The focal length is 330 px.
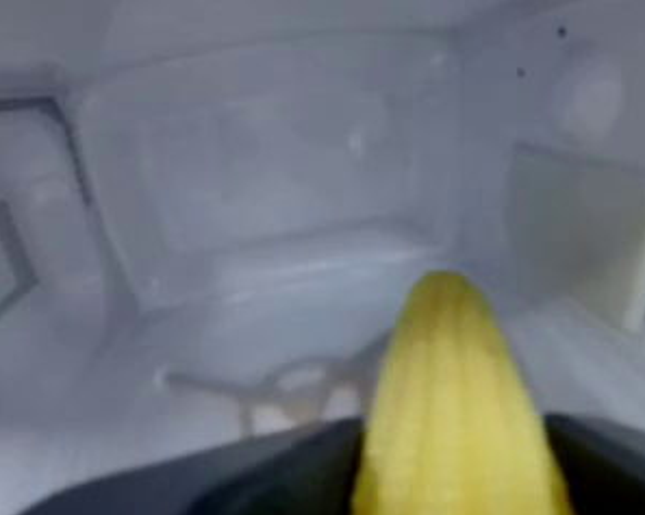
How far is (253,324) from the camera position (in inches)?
8.94

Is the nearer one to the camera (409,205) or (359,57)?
(359,57)

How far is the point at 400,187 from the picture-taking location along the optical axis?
0.238 m

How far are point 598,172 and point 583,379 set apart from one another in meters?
0.095

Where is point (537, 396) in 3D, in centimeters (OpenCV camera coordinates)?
(9.0, 6.4, 11.6)

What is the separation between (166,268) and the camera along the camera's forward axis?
0.861 feet

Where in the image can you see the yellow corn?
[459,505]

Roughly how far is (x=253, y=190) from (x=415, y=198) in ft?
0.389

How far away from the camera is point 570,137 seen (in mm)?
108

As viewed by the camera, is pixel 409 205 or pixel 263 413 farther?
pixel 409 205

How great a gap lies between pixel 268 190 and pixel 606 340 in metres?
0.227

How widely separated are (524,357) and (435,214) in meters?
0.138

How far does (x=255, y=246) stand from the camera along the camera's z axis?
0.260 m

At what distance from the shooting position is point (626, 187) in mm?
83

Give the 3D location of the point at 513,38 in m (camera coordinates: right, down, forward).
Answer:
(0.087, -0.115, 0.127)

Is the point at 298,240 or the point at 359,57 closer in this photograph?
the point at 359,57

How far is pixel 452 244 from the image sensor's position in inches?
9.61

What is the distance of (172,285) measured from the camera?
0.266 m
